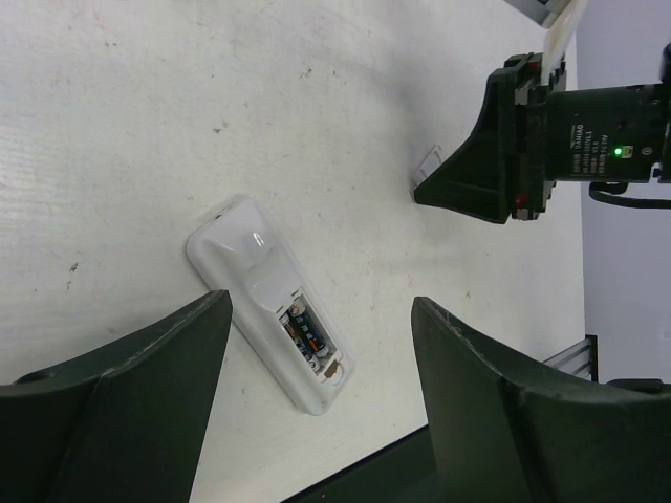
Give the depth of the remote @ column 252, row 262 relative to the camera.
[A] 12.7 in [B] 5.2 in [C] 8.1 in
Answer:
[C]
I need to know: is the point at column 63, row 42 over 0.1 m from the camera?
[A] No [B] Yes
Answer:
[B]
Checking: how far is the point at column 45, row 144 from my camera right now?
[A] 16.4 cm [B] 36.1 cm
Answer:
[A]
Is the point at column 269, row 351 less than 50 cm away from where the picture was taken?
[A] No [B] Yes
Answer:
[B]
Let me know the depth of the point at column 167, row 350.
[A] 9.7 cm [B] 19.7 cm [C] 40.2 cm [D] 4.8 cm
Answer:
[A]
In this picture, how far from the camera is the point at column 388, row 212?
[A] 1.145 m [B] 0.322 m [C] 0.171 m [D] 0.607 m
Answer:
[B]
